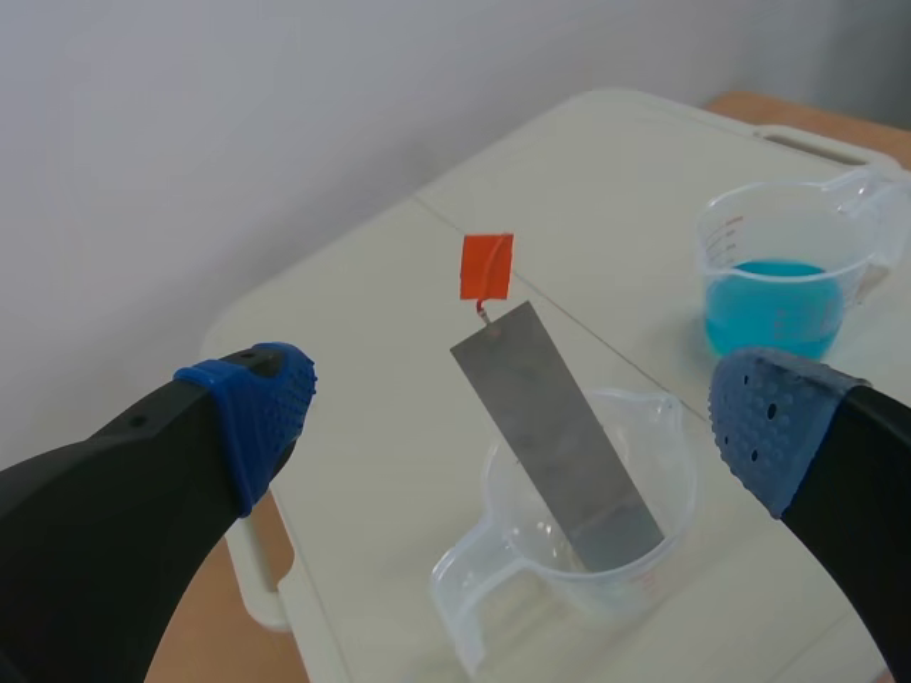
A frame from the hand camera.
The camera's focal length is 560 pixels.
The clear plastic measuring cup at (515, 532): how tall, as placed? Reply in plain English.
The clear plastic measuring cup at (515, 532) stands 0.085 m high.
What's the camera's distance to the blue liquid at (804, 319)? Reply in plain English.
The blue liquid at (804, 319) lies at roughly 0.304 m from the camera.
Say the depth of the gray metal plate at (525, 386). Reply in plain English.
Measured from the camera, the gray metal plate at (525, 386) is 0.268 m away.
